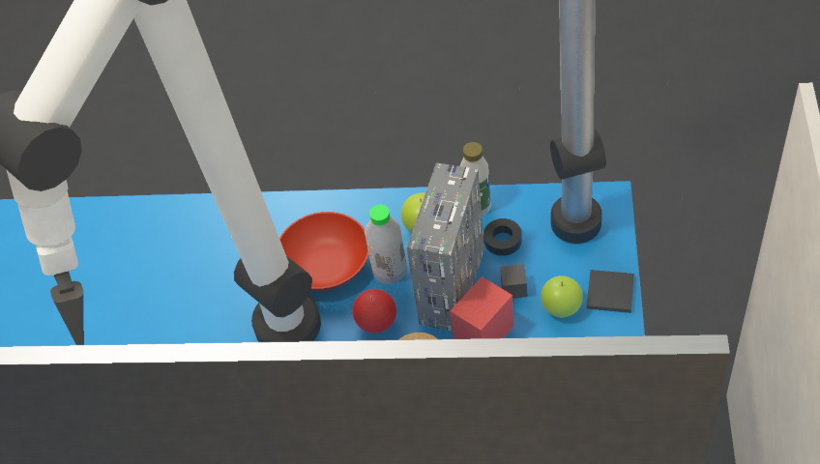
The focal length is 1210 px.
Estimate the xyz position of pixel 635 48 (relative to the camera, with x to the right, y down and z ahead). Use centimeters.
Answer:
(60.1, -48.8, 321.7)

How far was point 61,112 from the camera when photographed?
1.292 meters

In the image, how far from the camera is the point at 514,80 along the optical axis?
318.8 cm

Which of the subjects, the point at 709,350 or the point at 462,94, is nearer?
the point at 709,350

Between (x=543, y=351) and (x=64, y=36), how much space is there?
0.598 meters

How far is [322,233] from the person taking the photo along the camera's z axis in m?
1.978

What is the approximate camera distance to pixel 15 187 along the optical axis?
1.334 meters

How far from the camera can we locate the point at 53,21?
11.484ft

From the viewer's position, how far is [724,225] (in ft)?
9.325

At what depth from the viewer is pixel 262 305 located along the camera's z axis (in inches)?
70.92

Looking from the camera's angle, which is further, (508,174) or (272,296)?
(508,174)

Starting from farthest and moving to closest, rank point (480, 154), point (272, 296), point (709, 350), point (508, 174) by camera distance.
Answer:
point (508, 174), point (480, 154), point (272, 296), point (709, 350)

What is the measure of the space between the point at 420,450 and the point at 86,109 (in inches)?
88.27

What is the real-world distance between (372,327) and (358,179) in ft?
4.058

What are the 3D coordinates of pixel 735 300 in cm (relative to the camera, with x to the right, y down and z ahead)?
(73.1, 15.3, 271.6)

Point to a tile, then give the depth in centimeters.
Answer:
[610, 291], 186.3 centimeters

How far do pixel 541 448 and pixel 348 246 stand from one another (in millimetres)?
757

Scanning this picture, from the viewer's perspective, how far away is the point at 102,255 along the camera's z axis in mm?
2010
